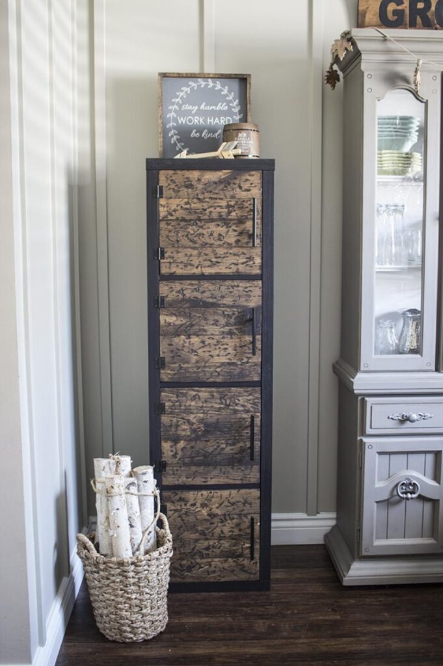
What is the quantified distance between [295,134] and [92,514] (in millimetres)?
1856

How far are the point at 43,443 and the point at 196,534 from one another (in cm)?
76

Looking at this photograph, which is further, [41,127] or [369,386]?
[369,386]

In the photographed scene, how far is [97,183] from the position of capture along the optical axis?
2.86m

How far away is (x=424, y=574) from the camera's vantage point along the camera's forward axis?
8.87ft

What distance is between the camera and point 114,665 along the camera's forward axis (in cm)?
222

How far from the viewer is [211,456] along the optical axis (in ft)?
8.51

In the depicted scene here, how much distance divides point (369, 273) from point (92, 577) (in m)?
1.47

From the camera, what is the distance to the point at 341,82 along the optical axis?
2.86m

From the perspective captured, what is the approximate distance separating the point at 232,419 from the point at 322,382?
603 mm

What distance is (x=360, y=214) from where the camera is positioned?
260 cm

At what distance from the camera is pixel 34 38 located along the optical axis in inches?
81.5

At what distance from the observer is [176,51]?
2834mm

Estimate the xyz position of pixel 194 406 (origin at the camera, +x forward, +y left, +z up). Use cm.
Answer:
(256, 10, -27)

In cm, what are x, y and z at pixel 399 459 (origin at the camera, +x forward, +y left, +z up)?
(265, -69, -49)

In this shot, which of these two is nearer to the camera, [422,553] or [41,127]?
[41,127]

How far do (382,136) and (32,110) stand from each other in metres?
1.28

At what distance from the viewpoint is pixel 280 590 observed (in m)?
2.67

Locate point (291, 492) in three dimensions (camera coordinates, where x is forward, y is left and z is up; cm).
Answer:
(307, -31, -71)

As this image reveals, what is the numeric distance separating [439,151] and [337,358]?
37.5 inches
